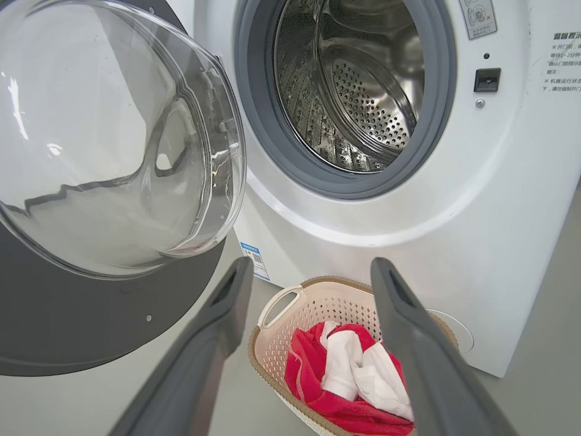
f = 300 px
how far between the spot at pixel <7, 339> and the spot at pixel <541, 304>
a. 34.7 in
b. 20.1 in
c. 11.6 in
a
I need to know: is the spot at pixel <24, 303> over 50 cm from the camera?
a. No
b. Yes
a
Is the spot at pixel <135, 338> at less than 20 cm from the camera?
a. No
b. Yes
a
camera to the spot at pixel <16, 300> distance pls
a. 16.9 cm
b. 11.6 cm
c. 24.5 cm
c
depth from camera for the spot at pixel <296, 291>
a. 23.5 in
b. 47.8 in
a
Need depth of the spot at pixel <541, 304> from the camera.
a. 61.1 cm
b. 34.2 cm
a
